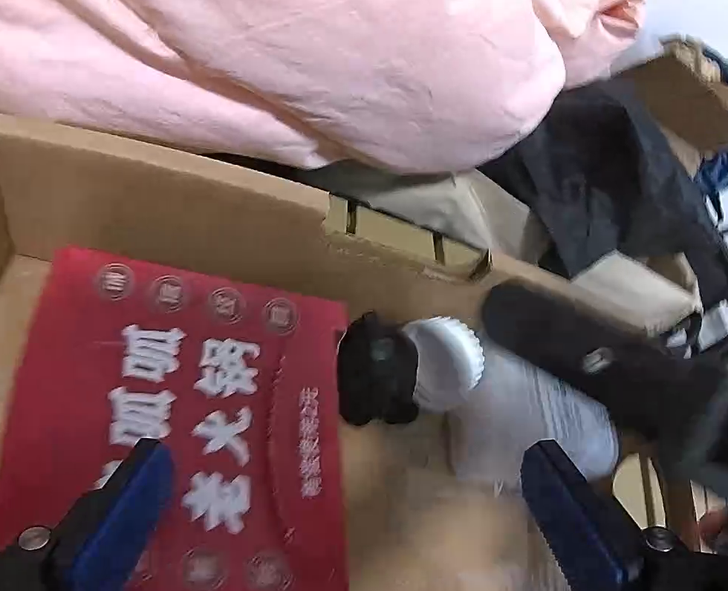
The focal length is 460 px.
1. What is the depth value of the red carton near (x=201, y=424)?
121 mm
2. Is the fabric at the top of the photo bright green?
No, it is pink.
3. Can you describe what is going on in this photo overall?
A gripper with two dark blue-padded fingers reaches into an open cardboard box. Inside are a flat red package with white Chinese characters, a small black object and a pale container with a ribbed white cap. Pink fabric and a clutter of dark items lie beyond the box.
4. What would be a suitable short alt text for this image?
Gripper reaching into a cluttered cardboard box
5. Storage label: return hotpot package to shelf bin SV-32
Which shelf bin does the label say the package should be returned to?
SV-32
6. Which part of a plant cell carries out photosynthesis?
The chloroplast
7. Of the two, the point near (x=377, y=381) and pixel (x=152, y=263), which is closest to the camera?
Pixel (x=152, y=263)
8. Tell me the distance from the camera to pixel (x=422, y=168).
245 mm
